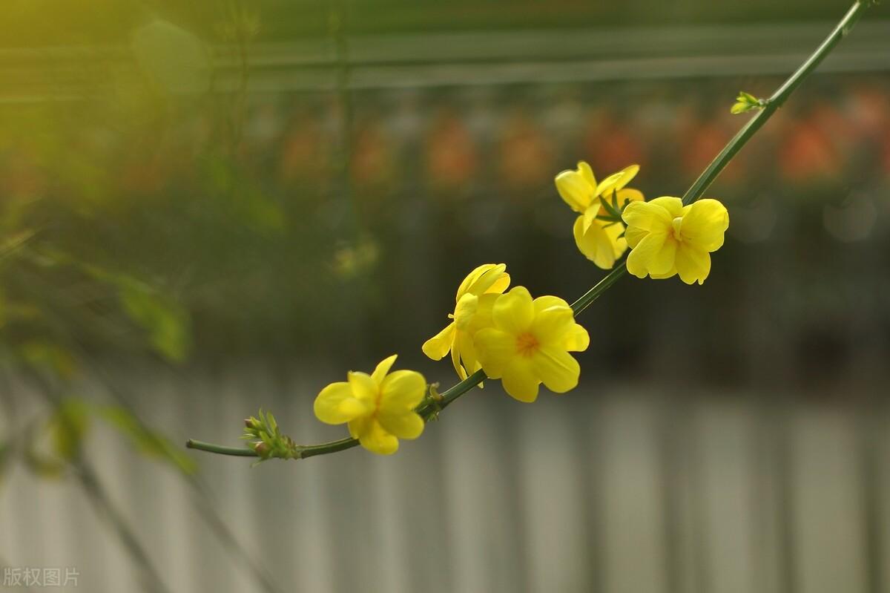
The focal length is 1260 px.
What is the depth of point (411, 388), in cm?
43.2
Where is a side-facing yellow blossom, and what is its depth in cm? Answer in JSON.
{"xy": [469, 318], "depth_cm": 44.1}
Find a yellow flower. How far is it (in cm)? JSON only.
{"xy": [531, 343], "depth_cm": 43.7}
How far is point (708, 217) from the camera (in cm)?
47.1
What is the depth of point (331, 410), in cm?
43.5
